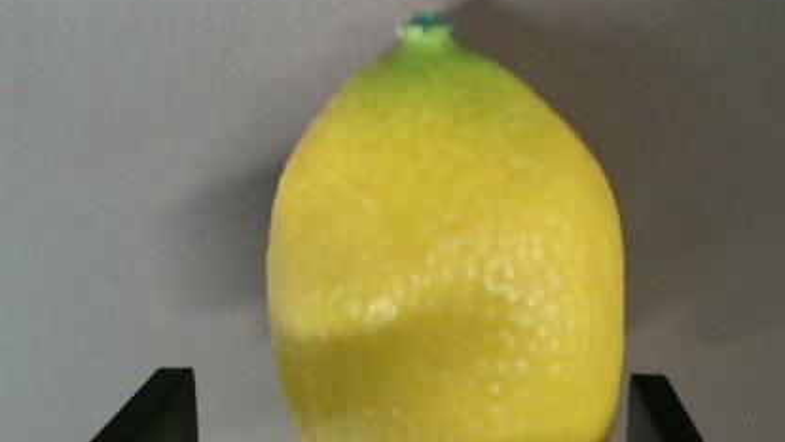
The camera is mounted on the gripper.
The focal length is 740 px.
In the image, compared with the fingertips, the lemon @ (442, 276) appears higher.
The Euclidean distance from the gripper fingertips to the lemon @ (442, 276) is 75 mm.
